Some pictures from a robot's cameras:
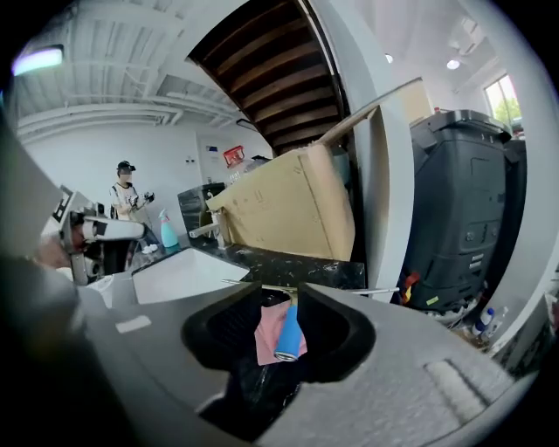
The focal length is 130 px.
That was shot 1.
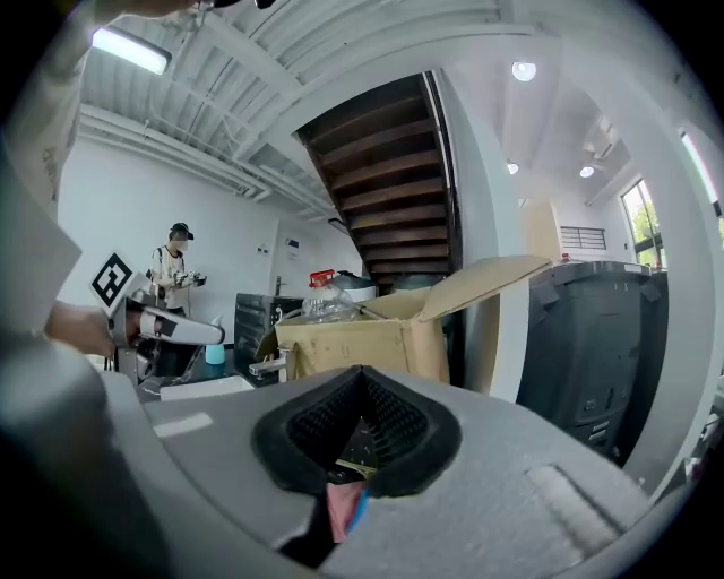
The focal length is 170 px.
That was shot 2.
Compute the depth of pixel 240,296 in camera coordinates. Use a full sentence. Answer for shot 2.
As far as I can tell, pixel 240,296 is 1038 mm from the camera.
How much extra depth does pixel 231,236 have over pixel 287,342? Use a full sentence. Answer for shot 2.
The depth of pixel 231,236 minus the depth of pixel 287,342 comes out to 1437 mm.
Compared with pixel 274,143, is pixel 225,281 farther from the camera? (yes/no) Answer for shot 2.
yes
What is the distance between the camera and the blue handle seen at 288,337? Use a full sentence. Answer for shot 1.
The picture puts the blue handle seen at 288,337 at a depth of 153 mm.
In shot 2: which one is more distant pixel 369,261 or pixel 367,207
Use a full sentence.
Between pixel 369,261 and pixel 367,207, the more distant from the lens is pixel 369,261.
